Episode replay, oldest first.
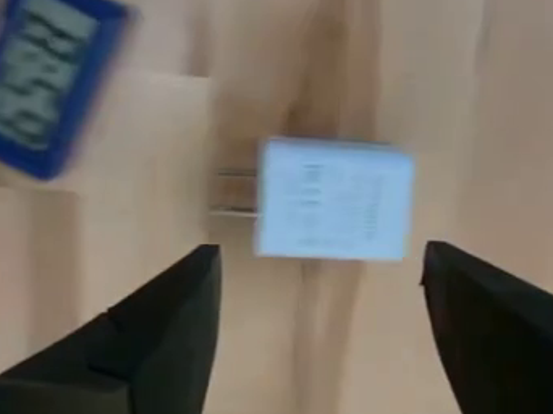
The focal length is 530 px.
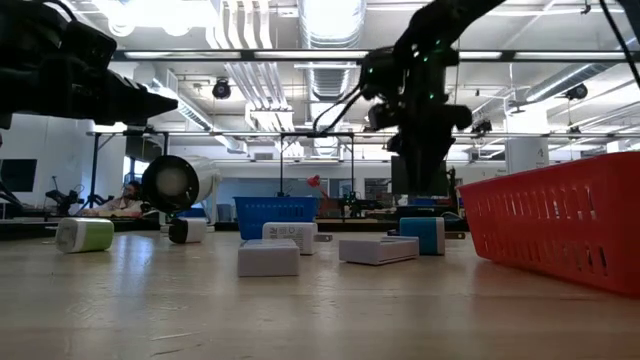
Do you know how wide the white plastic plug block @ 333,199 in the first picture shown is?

Looks like 50 mm.

